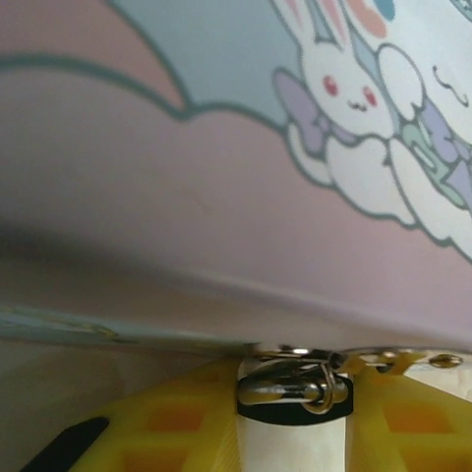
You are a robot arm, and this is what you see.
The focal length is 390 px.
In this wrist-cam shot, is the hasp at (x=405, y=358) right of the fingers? Yes.
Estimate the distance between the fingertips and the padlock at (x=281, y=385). 23 mm.
